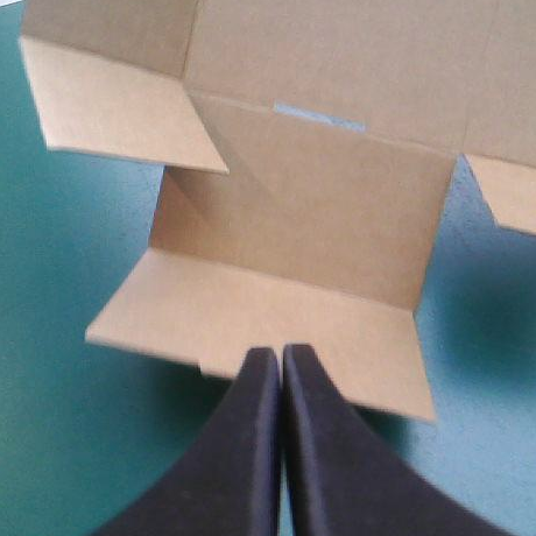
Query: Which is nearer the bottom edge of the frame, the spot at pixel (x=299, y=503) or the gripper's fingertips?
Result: The spot at pixel (x=299, y=503)
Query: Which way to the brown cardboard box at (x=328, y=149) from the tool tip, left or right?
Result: Right
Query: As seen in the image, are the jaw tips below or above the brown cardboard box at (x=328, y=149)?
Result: Below
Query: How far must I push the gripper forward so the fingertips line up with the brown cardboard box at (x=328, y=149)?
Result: 22.9 centimetres
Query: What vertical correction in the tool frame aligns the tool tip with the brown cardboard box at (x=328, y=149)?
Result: Up: 0.1 centimetres
